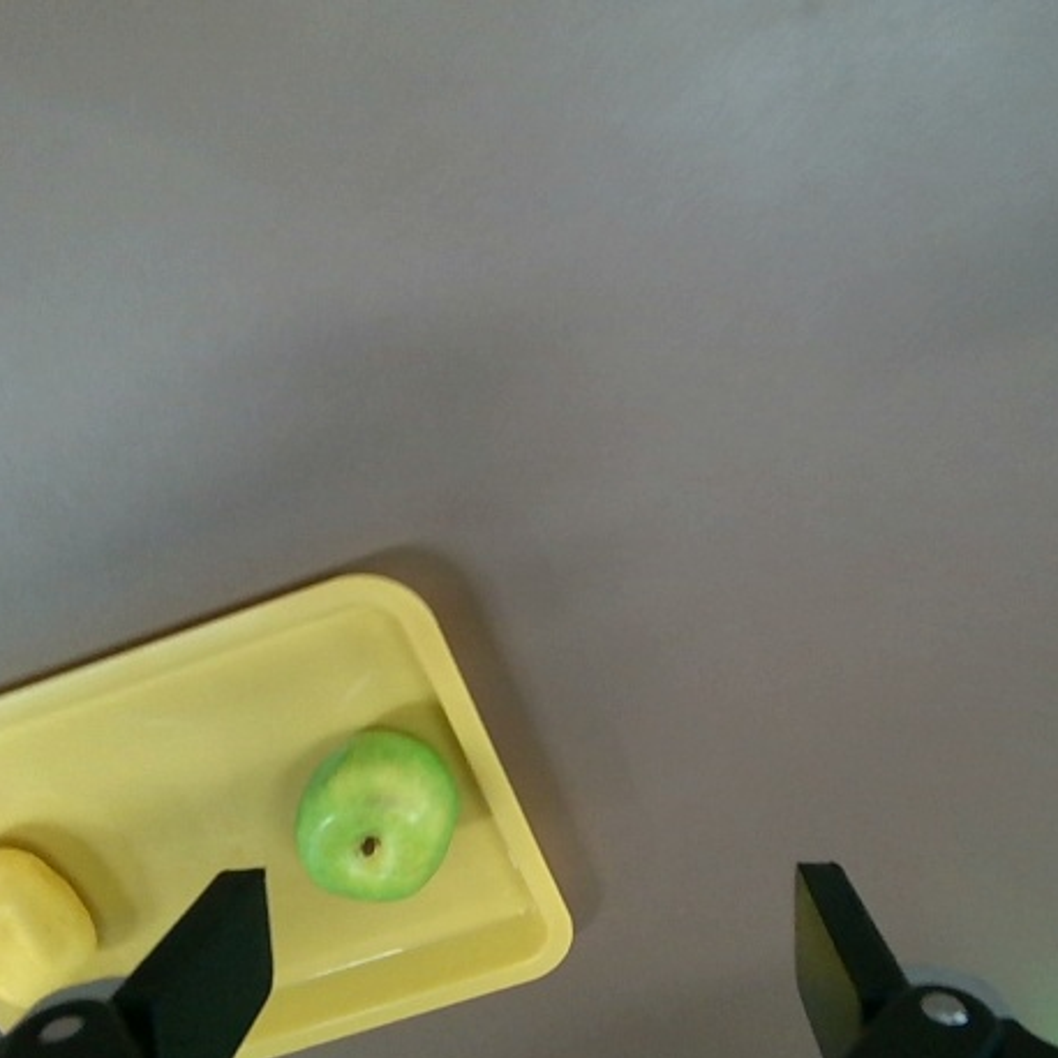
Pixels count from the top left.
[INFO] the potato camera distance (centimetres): 45.6
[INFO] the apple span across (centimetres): 7.4
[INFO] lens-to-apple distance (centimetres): 42.1
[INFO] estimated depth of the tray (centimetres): 45.9
